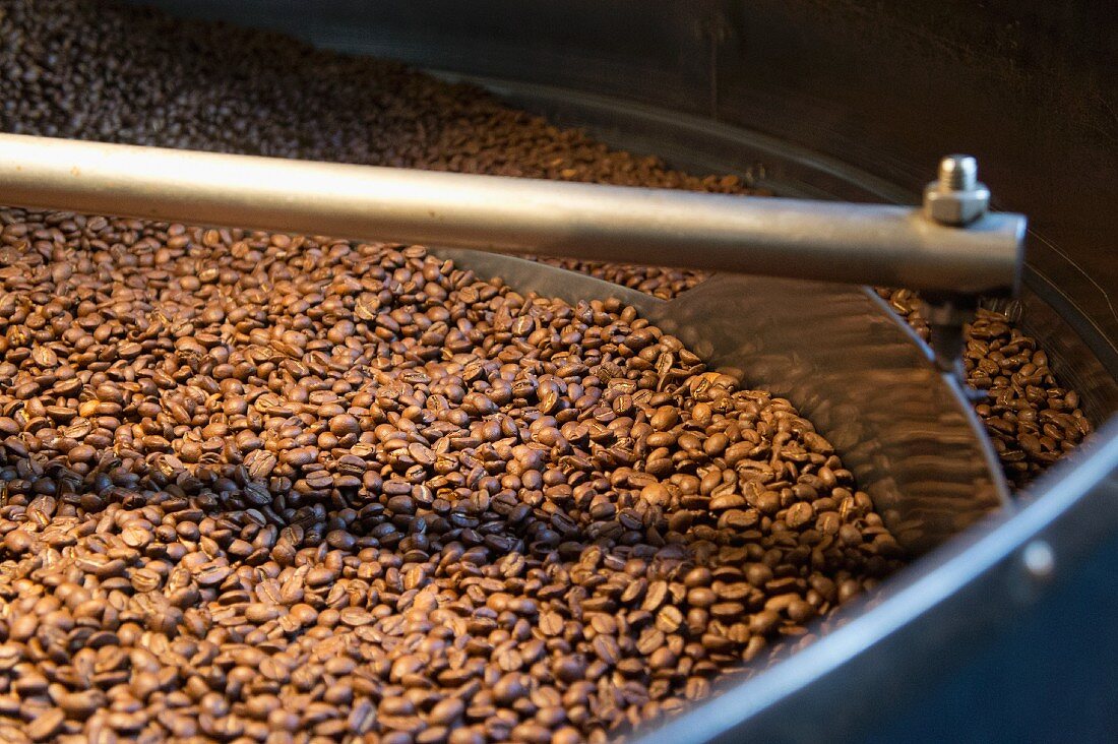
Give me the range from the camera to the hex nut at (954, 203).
507 mm.
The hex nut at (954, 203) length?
20 mm.
